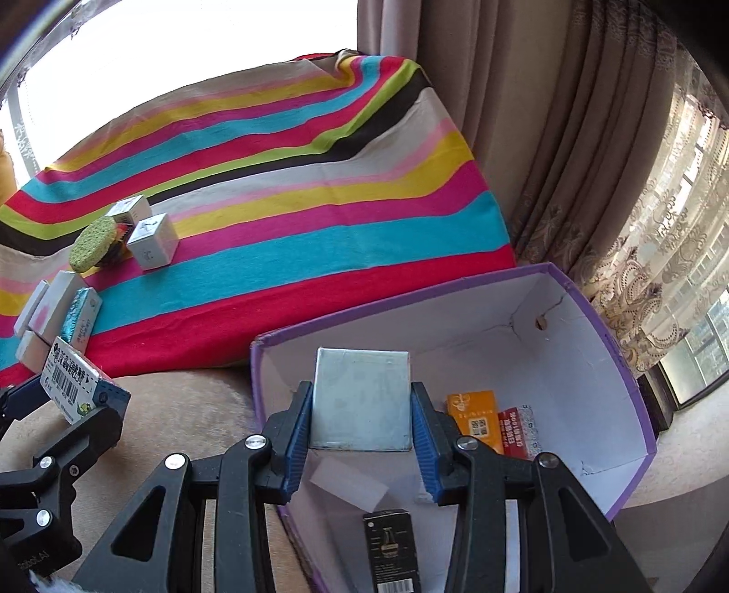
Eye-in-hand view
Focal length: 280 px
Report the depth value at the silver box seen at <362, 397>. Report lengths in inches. 4.1 in
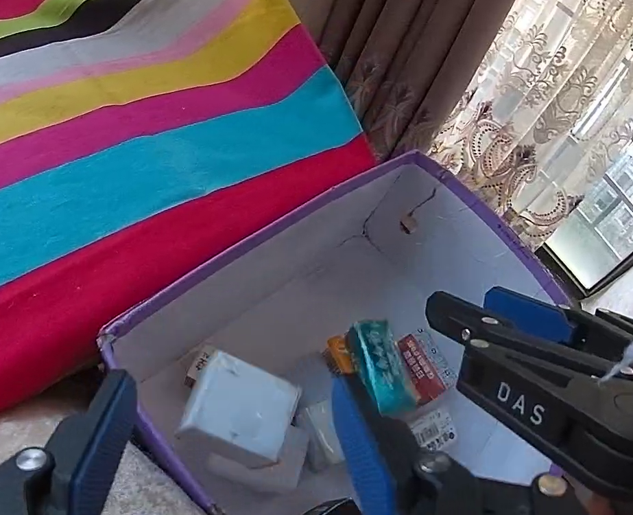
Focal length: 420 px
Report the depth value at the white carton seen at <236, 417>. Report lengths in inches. 8.9 in
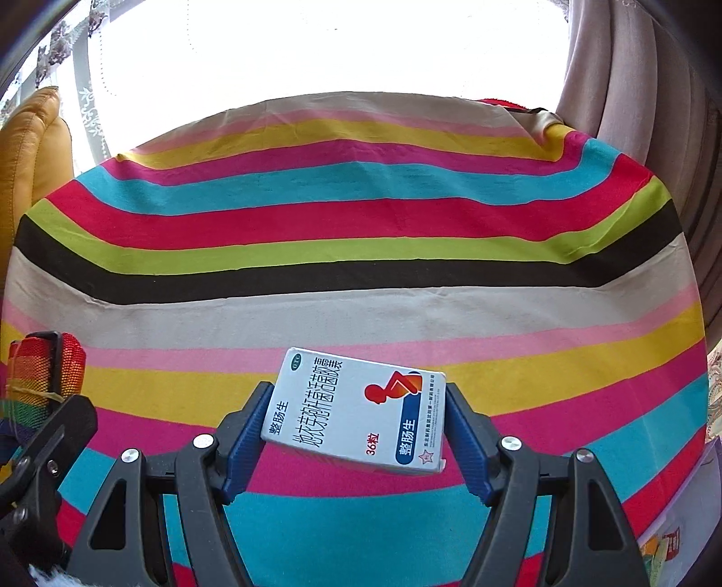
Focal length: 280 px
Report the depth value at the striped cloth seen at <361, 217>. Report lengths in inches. 12.7 in
